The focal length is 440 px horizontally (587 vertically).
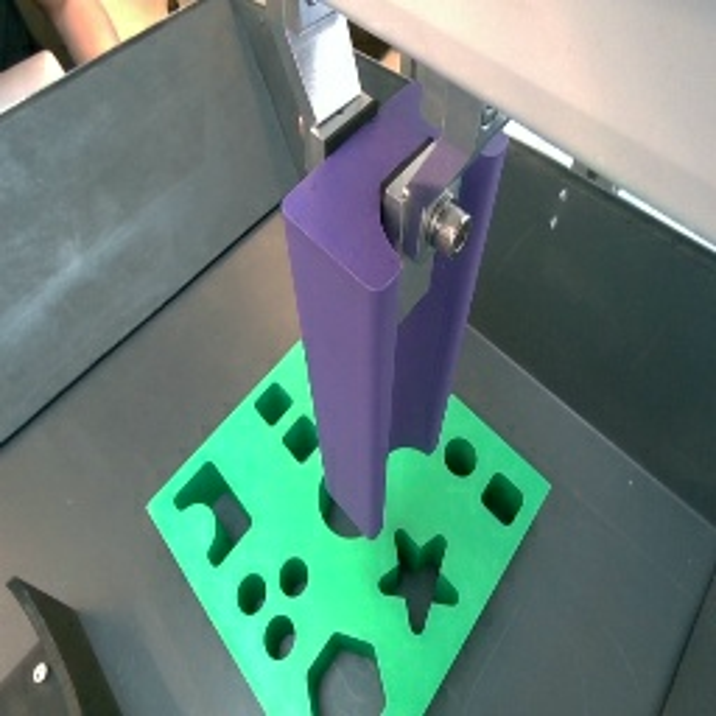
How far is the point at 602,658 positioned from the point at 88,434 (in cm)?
48.7

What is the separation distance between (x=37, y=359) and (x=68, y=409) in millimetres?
50

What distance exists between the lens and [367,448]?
0.546 feet

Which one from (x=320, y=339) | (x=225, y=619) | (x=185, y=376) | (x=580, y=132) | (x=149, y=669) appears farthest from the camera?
(x=185, y=376)

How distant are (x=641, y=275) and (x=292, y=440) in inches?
11.87

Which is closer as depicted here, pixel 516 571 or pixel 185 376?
pixel 516 571

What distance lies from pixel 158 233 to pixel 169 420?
0.575 ft

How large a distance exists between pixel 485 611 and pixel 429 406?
0.656 feet

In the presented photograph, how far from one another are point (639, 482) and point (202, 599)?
14.81 inches

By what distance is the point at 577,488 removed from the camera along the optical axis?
1.274ft

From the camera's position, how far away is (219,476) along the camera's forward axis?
15.17 inches

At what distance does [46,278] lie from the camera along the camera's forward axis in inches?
18.00

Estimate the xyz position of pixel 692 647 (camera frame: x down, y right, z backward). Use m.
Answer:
(0.160, 0.252, -0.319)

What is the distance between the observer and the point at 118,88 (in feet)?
1.608

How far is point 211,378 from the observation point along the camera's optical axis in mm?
465

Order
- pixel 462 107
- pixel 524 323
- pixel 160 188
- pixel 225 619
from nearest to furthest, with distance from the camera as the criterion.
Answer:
1. pixel 462 107
2. pixel 225 619
3. pixel 524 323
4. pixel 160 188

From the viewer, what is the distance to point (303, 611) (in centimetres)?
31.0

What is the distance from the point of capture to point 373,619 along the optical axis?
0.999 ft

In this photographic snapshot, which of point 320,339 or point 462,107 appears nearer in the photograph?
point 462,107

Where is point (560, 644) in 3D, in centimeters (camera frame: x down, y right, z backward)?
(16.6, 16.3, -33.3)

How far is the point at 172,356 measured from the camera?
482 mm

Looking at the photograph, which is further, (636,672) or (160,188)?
(160,188)

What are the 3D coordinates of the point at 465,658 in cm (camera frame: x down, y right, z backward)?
(17.4, 8.9, -33.3)
